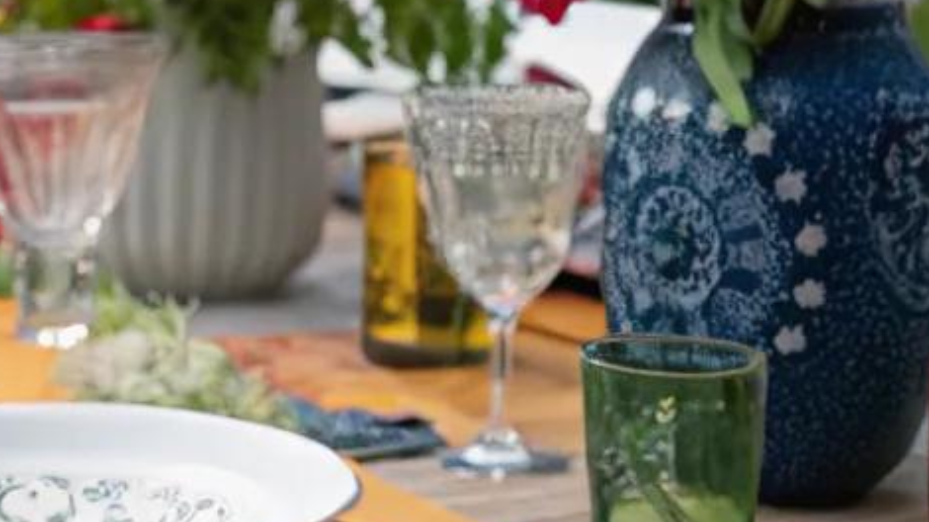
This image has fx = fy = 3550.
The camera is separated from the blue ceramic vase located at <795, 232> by 154.1cm.
